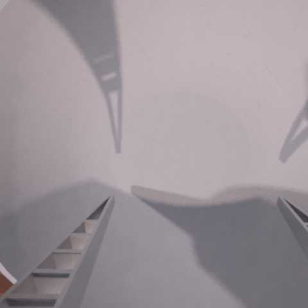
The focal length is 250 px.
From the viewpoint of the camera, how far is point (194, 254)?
0.152 metres

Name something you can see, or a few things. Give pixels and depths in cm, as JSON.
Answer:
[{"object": "bowl", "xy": [187, 140], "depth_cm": 13.2}]

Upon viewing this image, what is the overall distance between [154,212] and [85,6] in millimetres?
110

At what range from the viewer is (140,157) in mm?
138

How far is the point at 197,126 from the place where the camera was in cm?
12.9

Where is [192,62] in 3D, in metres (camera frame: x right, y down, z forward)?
(0.019, -0.043, 0.116)

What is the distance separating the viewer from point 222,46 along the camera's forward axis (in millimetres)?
108

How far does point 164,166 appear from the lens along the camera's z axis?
139mm

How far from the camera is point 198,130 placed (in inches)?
5.11

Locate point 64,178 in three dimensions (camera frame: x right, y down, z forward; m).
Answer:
(-0.047, 0.013, 0.137)

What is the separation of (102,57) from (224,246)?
0.125 meters

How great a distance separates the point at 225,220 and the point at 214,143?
0.163 feet

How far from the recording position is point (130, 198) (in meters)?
0.148

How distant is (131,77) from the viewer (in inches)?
4.76

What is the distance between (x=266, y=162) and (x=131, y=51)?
9.1 cm
